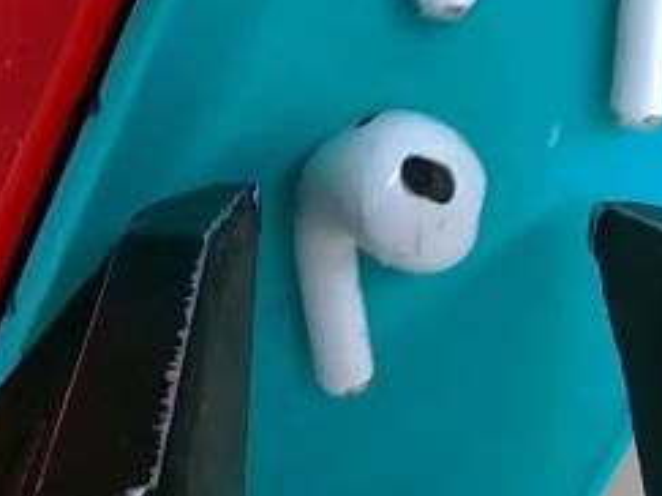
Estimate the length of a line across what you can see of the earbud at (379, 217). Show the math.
Physical size ~ 2.3 cm
Endpoints: (302, 318), (450, 126)
Apparent size = sqrt((450 - 302)**2 + (318 - 126)**2) = 242 px
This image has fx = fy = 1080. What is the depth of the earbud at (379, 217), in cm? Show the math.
Depth = focal length * physical size / apparent size = 1080 * 2.3 / 242 = 10.3 cm
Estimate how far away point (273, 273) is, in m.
0.102
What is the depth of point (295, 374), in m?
0.105
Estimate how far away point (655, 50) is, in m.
0.101
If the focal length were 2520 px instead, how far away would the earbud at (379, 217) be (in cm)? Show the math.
Depth = focal length * physical size / apparent size = 2520 * 2.3 / 242 = 24.0 cm
